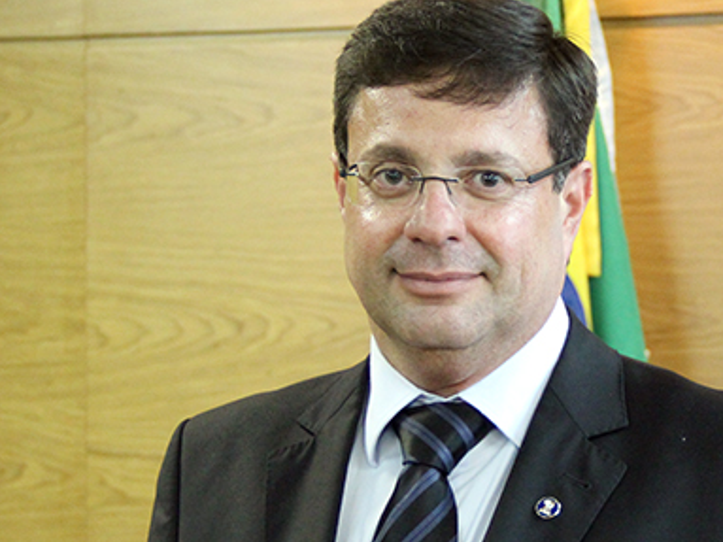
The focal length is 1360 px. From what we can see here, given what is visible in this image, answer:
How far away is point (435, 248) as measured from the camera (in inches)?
57.3

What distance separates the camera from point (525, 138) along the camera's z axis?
1480 millimetres

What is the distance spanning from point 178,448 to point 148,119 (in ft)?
6.47

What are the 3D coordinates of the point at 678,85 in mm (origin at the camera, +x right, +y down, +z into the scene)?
(773, -450, 3312)

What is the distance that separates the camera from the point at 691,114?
330 cm

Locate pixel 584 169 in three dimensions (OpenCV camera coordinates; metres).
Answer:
(0.26, -0.12, 1.57)

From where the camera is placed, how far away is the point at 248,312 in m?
3.48

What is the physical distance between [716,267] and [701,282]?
5cm

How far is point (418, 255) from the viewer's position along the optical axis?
147 centimetres

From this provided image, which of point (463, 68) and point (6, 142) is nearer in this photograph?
point (463, 68)

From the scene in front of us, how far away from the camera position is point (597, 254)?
3058 mm

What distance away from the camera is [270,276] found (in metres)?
3.48

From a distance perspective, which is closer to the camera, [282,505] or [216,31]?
[282,505]

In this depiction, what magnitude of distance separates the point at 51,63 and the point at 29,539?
4.09 ft

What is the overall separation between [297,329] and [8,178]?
86cm

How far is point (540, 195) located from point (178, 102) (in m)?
2.17

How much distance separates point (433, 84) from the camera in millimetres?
1474

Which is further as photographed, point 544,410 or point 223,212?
point 223,212

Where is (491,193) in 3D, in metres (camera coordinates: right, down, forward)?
(0.14, -0.08, 1.48)

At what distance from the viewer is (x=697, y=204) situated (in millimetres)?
3293

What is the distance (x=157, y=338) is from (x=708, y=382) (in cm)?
140
